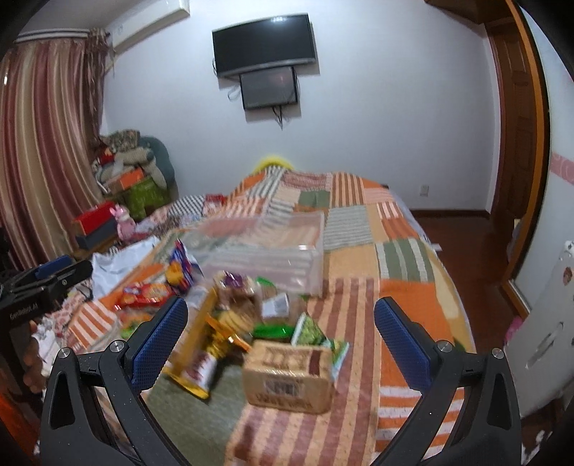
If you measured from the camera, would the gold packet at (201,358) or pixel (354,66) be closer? The gold packet at (201,358)
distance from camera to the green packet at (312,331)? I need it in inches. 8.5in
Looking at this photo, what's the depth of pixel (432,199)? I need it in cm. 160.6cm
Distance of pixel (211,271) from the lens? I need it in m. 0.342m
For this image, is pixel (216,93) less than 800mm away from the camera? No
